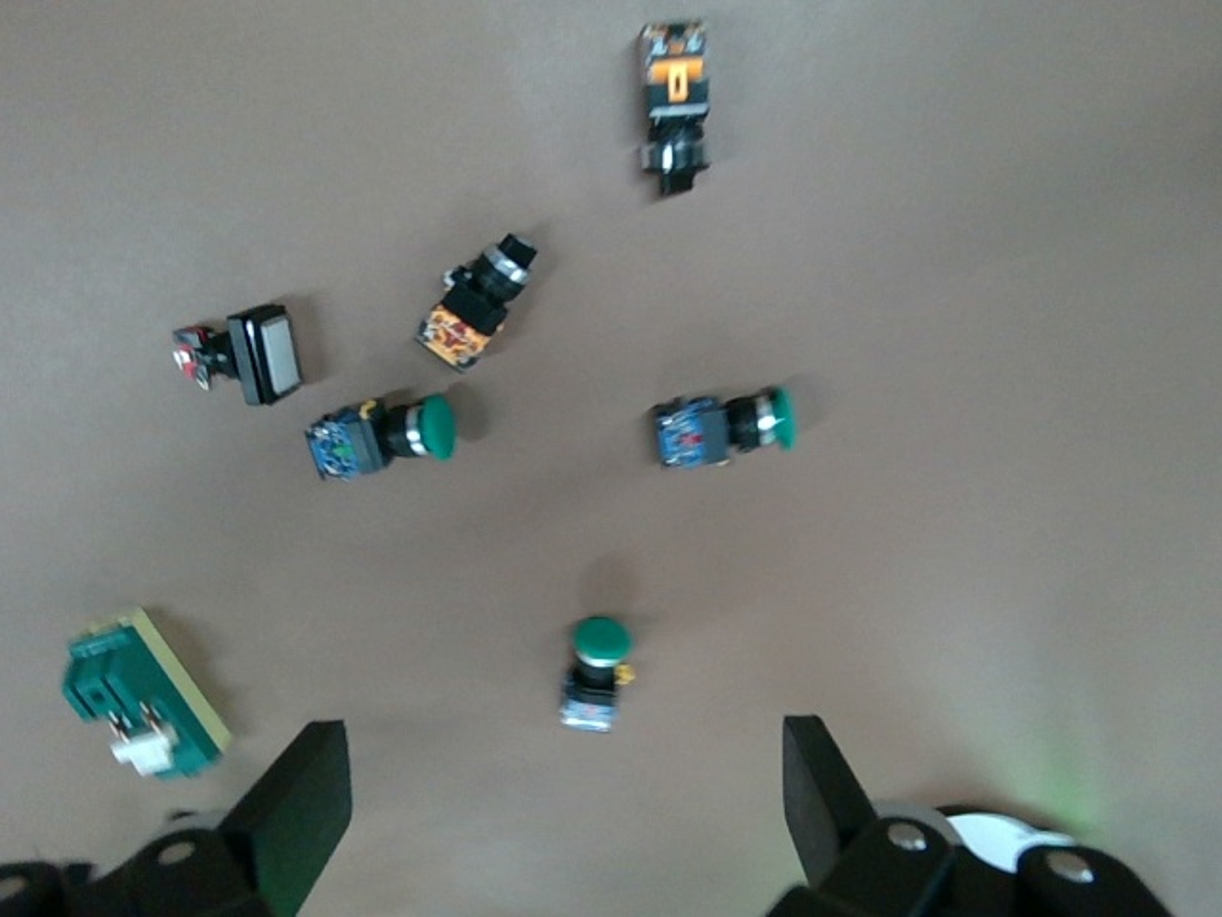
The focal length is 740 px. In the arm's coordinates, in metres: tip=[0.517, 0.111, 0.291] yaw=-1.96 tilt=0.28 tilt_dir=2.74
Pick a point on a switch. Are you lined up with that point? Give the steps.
Switch: at (144, 698)
Where the gripper would land: (592, 368)
Gap right in the image ≈ -0.294 m
Gap up in the image ≈ -0.206 m
Image right, in the arm's axes = (cos(yaw), sin(yaw)) = (cos(-1.96), sin(-1.96)) = (-0.379, -0.925)
Image up, in the arm's axes = (-sin(yaw), cos(yaw)) = (0.925, -0.379)
Move = gap right × image right + gap up × image up = -0.294 × (-0.379, -0.925) + (-0.206) × (0.925, -0.379) = (-0.079, 0.350) m
New position = tip + move = (0.517, 0.111) + (-0.079, 0.350) = (0.438, 0.461) m
Length of the move = √((-0.079)² + 0.350²) = 0.359 m
Lined up (within 0.02 m)? 0.359 ≥ 0.02, so no
